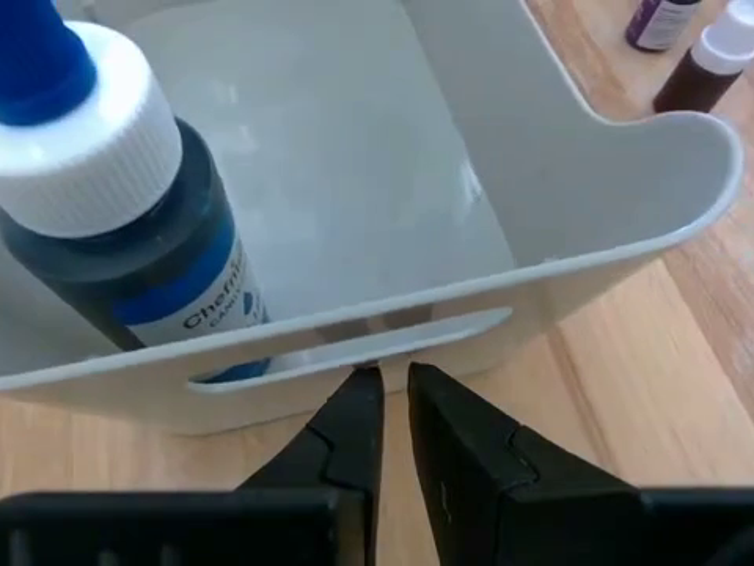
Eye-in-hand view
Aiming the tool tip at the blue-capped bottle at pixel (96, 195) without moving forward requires 0.046 m left and 0.043 m up.
